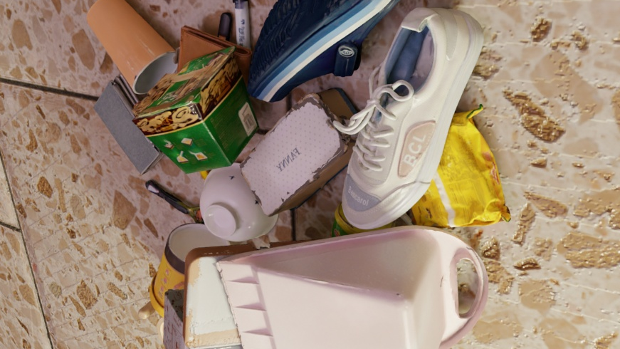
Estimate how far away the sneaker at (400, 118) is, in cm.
65.0
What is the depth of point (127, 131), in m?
0.954
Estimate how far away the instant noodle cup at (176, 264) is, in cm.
97.0
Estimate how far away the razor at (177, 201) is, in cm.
99.7
